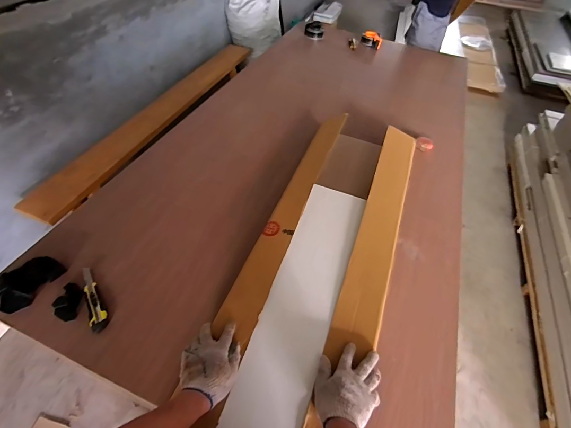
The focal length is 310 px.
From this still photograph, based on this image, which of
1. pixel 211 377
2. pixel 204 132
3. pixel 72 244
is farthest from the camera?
pixel 204 132

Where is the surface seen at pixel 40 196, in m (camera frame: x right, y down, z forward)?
(-1.163, -0.084, 1.459)

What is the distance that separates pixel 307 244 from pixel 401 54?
2.120 m

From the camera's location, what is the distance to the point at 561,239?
6.172 feet

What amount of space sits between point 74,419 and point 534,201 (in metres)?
3.165

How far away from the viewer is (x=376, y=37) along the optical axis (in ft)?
7.217

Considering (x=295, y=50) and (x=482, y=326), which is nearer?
(x=482, y=326)

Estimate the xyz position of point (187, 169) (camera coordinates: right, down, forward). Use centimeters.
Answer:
(-36.3, -16.7, 114.4)

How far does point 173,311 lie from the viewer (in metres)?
0.826

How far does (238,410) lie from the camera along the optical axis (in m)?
0.617

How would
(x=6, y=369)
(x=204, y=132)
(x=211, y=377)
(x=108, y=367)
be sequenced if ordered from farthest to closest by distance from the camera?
(x=6, y=369) > (x=204, y=132) > (x=108, y=367) > (x=211, y=377)

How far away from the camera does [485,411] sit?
1.515 meters

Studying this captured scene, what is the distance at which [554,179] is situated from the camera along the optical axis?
2154 millimetres

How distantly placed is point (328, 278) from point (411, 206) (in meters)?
0.526

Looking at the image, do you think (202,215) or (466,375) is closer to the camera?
(202,215)

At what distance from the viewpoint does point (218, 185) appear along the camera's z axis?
111.7 cm

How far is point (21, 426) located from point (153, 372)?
4.053ft

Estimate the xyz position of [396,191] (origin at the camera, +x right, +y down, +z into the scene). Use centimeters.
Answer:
(38.5, -7.8, 106.2)

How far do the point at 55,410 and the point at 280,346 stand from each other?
4.598 feet

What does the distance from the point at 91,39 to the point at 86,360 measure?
1684 mm

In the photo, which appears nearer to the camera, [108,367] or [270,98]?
[108,367]

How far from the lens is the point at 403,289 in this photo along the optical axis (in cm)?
89.6

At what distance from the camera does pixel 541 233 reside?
2.070 meters
